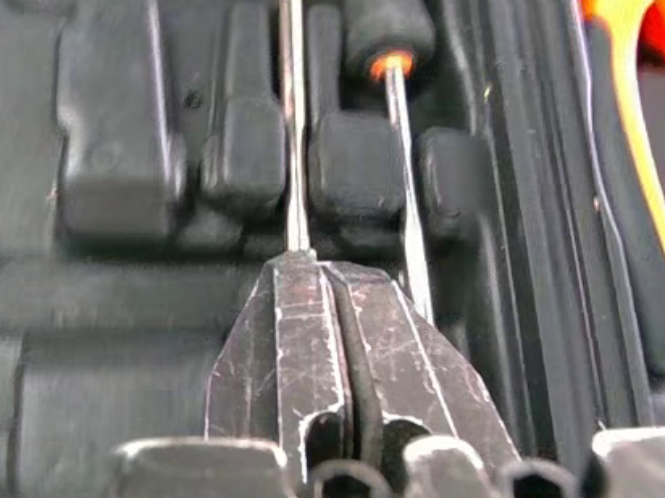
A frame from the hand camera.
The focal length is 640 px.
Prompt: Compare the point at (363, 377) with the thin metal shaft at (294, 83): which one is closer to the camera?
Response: the point at (363, 377)

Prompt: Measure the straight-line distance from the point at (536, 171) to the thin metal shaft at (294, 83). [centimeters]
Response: 5.4 cm

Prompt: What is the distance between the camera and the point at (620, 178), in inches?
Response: 5.6 in

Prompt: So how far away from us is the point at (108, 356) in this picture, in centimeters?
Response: 11.0 cm

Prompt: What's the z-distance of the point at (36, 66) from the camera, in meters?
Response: 0.133 m

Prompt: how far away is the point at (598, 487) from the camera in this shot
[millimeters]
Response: 50 mm

